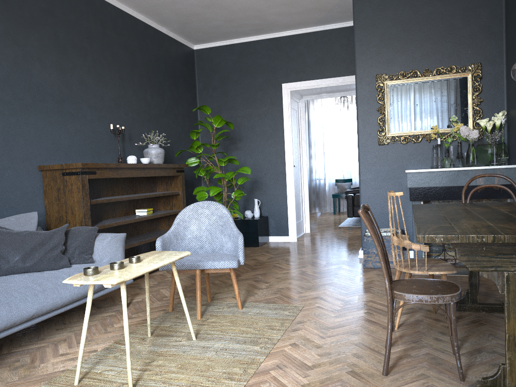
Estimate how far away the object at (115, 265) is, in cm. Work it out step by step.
Edges: (83, 273), (140, 259)
Physical span ≈ 30.9 cm
Apparent span = √((140 - 83)² + (273 - 259)²) = 59 px
Focal length ≈ 450 px
Distance from the camera = focal length · physical span / apparent span = 450 · 30.9 / 59 = 235.7 cm
